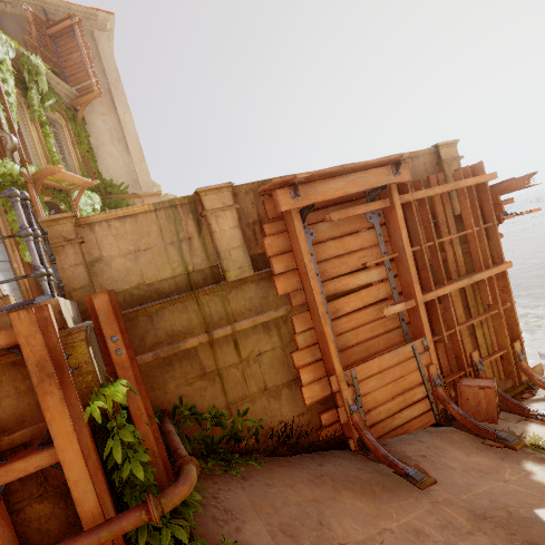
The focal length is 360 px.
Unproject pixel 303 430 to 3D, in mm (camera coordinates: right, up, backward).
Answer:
(522, -2708, -5913)

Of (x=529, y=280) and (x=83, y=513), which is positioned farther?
(x=529, y=280)

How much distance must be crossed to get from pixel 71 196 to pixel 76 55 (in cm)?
691

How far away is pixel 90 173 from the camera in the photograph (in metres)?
15.5

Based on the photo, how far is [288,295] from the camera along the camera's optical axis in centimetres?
595

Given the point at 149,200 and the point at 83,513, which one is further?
the point at 149,200

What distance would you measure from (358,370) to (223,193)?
12.0 ft

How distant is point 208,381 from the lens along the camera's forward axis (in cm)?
531

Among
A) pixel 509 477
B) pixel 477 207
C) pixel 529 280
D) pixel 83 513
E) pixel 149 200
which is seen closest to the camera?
pixel 83 513

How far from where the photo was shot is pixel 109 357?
3199 millimetres

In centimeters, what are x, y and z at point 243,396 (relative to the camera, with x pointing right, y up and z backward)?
(-47, -199, -553)

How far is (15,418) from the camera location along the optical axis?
107 inches

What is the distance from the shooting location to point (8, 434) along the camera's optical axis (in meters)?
2.63

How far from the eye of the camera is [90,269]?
4884 mm

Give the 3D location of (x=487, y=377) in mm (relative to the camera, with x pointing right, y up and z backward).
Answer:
(4213, -2096, -7210)

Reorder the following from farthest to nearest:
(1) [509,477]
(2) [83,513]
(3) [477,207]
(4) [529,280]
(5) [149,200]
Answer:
(4) [529,280]
(5) [149,200]
(3) [477,207]
(1) [509,477]
(2) [83,513]

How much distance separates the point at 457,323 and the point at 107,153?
15.8 m

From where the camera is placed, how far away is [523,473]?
4.91 metres

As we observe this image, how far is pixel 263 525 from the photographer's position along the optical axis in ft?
12.9

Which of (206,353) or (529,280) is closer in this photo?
(206,353)

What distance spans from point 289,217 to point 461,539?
15.2 feet

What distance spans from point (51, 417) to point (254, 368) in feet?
11.2

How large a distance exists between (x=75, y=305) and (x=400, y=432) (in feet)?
18.6
